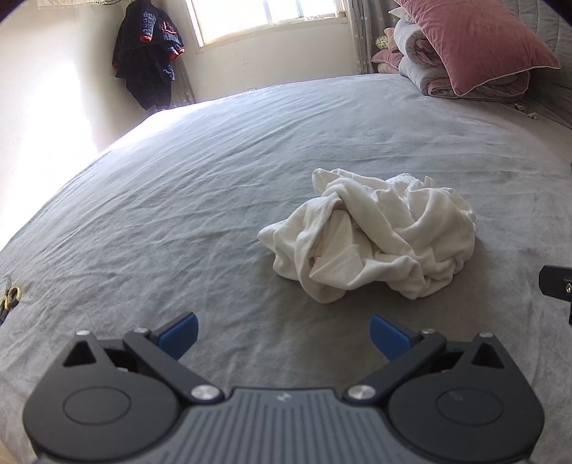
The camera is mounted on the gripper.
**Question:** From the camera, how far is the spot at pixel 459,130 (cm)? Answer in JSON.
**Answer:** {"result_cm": 44.7}

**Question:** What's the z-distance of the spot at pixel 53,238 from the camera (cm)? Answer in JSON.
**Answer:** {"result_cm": 47.8}

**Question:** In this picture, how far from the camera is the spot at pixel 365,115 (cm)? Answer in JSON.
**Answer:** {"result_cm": 59.5}

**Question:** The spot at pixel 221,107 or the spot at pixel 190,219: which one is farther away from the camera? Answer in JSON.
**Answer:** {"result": "spot at pixel 221,107"}

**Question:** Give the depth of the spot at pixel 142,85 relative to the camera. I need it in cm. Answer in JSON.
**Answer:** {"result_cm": 173.1}

